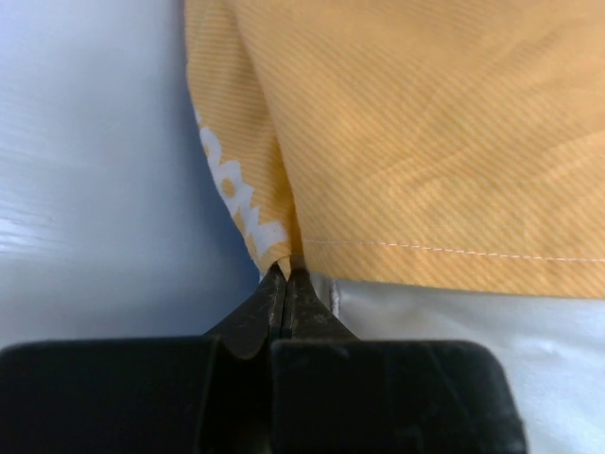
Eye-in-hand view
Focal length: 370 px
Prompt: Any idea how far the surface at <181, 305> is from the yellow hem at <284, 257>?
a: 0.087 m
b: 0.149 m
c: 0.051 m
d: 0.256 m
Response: a

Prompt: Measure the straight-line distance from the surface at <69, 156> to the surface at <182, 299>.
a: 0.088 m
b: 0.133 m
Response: a

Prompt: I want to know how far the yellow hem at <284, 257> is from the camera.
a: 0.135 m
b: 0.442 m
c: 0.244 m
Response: a

